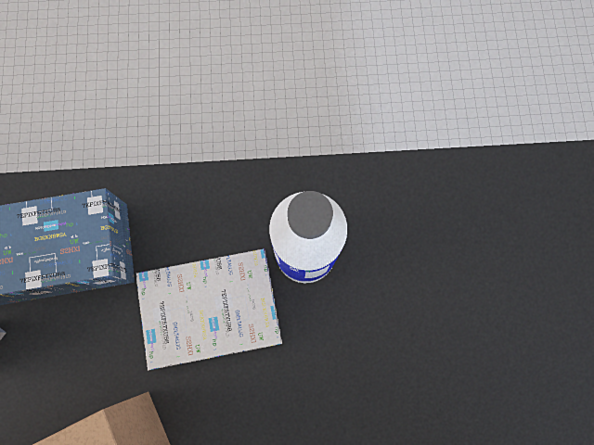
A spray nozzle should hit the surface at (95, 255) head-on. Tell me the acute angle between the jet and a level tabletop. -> 90 degrees
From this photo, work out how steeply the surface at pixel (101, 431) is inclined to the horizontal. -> 0 degrees
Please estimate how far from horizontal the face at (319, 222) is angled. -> 0 degrees
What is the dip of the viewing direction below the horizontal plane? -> 77 degrees
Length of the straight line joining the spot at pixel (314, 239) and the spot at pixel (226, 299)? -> 148 mm
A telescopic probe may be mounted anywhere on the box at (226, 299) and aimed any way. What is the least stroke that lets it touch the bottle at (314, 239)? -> 9 mm
